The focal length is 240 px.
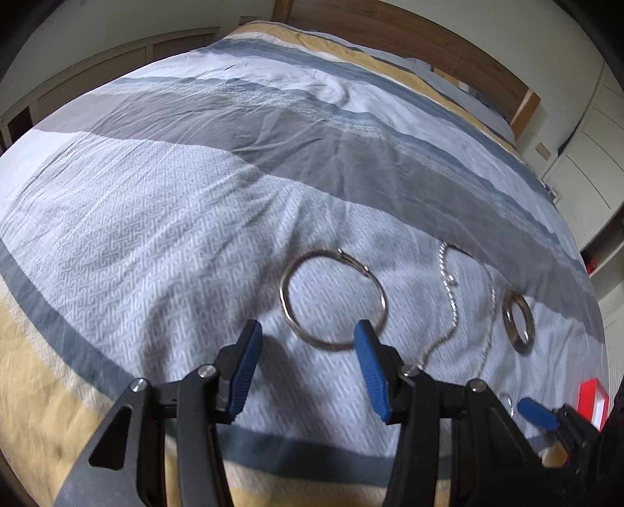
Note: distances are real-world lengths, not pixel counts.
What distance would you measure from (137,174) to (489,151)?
2.883ft

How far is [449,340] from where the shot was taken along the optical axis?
14.9 cm

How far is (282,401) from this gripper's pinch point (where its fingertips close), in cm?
4.5

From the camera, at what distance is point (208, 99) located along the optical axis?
0.269 metres

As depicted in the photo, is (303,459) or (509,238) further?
(509,238)

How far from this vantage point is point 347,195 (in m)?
0.203

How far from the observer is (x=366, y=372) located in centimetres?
9.4

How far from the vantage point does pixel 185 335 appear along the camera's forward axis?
109 mm

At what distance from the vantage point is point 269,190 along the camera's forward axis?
18.3 centimetres

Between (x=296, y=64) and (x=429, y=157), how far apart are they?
1.786 ft

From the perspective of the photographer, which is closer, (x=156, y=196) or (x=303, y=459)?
(x=303, y=459)

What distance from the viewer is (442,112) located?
635 millimetres

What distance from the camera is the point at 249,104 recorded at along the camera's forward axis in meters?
0.280

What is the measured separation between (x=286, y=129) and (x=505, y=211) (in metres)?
0.385

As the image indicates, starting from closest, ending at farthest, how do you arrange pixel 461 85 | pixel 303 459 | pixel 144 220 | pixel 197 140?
pixel 303 459 < pixel 144 220 < pixel 197 140 < pixel 461 85

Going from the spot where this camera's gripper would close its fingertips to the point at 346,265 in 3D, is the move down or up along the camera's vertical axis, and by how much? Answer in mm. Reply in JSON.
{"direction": "up", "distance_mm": 33}

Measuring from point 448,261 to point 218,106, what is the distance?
13.08 inches

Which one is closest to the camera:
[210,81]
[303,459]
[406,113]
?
[303,459]

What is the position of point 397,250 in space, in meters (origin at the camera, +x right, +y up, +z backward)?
(0.071, 0.010, -0.182)

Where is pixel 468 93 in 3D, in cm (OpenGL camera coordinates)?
(91.5, 97.2, -88.3)

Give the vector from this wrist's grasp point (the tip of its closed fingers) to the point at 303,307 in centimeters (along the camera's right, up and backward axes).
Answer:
(-0.3, 0.8, -1.0)

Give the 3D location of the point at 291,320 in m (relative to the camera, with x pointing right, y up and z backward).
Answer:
(-0.010, -0.033, -0.134)

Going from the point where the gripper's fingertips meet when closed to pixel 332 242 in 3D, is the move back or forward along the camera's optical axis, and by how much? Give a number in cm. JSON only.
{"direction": "forward", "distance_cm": 4.0}

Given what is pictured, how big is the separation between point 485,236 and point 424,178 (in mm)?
109

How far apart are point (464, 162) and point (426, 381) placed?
1.530ft

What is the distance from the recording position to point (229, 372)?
0.076 meters
